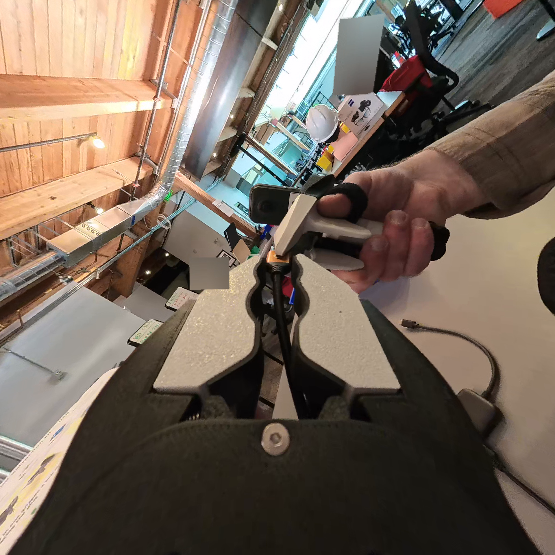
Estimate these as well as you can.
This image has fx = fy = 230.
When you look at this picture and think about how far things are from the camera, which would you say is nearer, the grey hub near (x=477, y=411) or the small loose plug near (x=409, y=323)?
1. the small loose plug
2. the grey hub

2.

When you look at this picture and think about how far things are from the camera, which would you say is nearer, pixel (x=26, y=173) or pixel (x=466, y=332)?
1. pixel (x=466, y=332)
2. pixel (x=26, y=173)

1.

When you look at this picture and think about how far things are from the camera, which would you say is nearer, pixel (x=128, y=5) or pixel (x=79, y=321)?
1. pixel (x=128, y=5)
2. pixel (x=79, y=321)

1.

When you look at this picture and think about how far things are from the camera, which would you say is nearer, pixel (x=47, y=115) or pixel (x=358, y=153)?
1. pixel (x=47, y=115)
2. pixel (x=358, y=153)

2.

